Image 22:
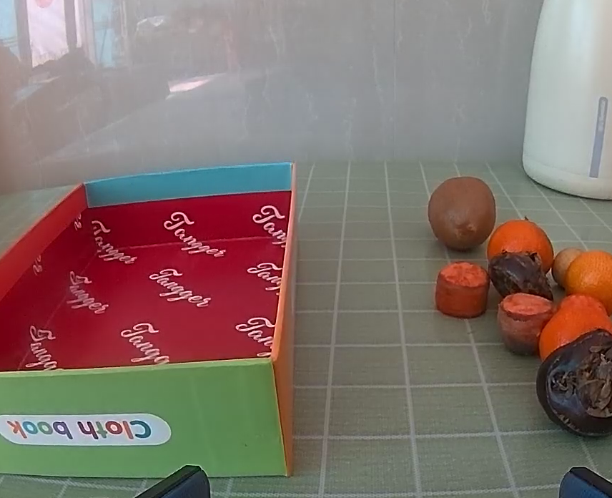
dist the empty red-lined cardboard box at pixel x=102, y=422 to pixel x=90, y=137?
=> approx 0.516 m
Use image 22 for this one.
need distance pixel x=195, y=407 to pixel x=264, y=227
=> roughly 0.226 m
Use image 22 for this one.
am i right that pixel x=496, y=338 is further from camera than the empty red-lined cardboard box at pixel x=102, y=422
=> yes
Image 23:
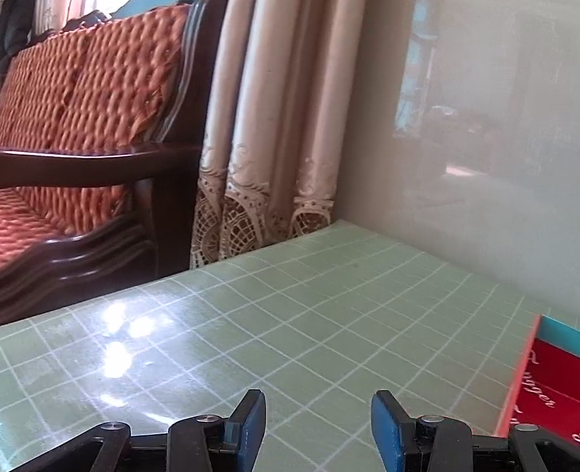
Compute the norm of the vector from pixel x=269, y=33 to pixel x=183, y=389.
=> My estimate is 0.469 m.
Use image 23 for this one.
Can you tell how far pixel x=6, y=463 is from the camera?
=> The depth is 0.159 m.
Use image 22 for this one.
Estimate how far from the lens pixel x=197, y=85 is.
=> About 0.576 m.
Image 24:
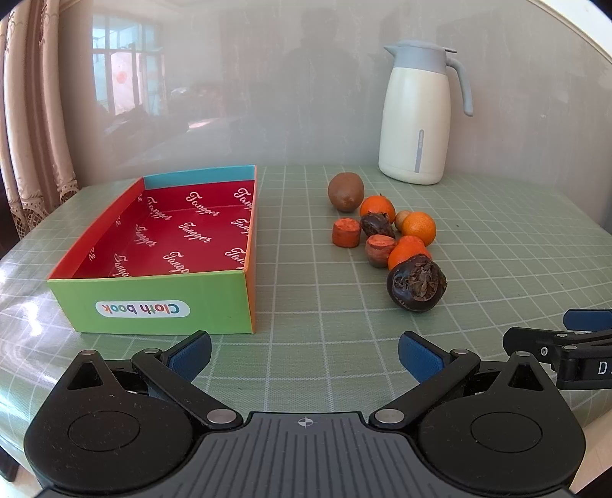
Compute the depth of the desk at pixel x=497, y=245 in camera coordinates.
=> About 0.301 m.
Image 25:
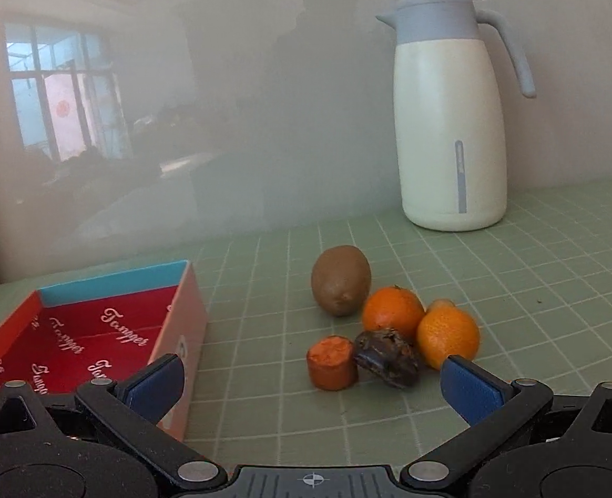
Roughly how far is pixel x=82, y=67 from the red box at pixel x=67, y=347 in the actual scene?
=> About 0.388 m, straight-line.
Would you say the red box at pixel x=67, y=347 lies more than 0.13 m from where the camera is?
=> yes
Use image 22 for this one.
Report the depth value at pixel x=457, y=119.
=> It's 0.557 m away.
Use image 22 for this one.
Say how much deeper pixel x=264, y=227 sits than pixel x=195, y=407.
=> Around 0.216 m deeper.
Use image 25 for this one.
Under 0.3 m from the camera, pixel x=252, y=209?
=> no
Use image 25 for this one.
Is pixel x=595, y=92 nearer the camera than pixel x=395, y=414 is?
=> no
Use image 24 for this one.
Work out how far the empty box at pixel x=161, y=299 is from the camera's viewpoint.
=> 0.165 m or so.
